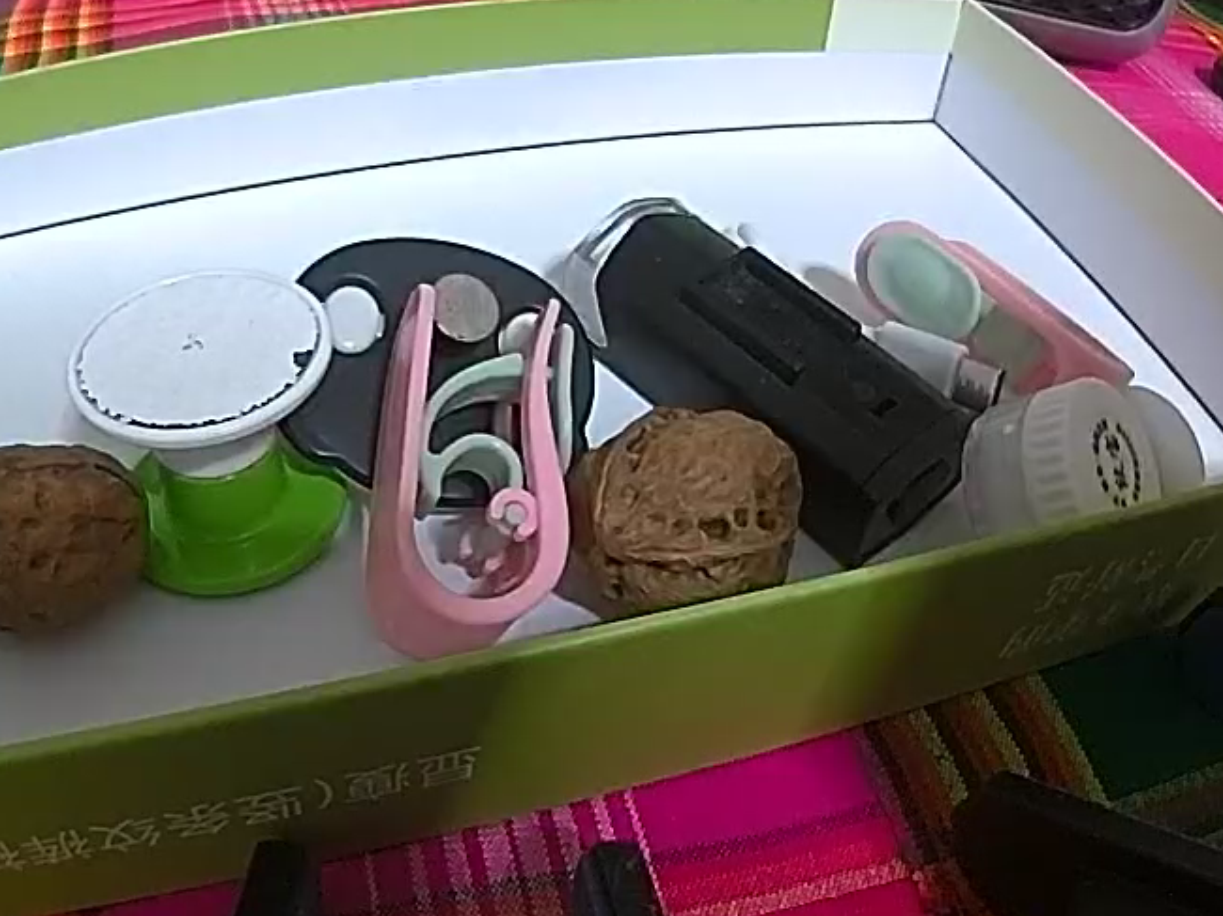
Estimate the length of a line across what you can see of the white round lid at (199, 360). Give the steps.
True size ~ 3.3 cm
Edges: (70, 380), (330, 340)
Size in pixels = sqrt((330 - 70)**2 + (380 - 340)**2) = 263 px
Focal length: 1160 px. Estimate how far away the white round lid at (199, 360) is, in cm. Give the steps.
Distance from the camera = focal length * true size / size in pixels = 1160 * 3.3 / 263 = 14.6 cm
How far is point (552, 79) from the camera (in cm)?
21.6
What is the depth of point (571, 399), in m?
0.157
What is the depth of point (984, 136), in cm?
22.8
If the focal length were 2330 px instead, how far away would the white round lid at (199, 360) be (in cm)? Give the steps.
Distance from the camera = focal length * true size / size in pixels = 2330 * 3.3 / 263 = 29.2 cm
